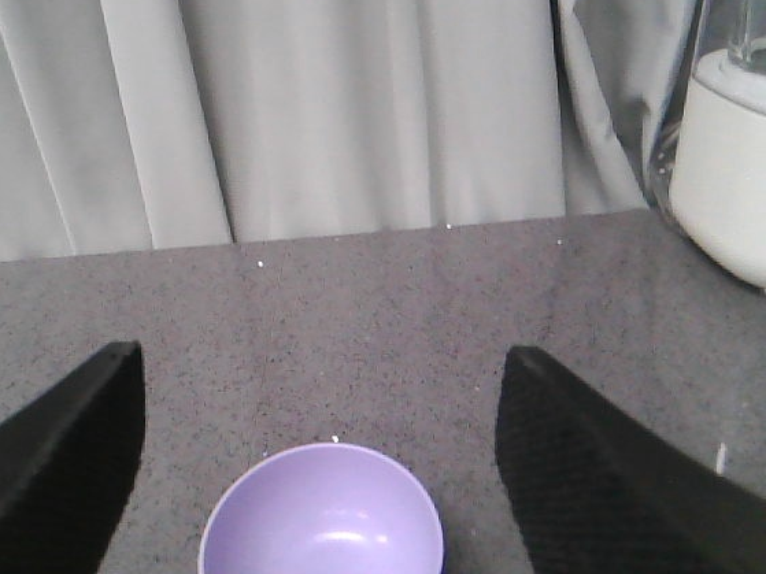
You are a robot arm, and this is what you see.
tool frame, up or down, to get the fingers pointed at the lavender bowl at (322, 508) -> down
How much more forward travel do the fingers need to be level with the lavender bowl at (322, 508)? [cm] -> 23.1
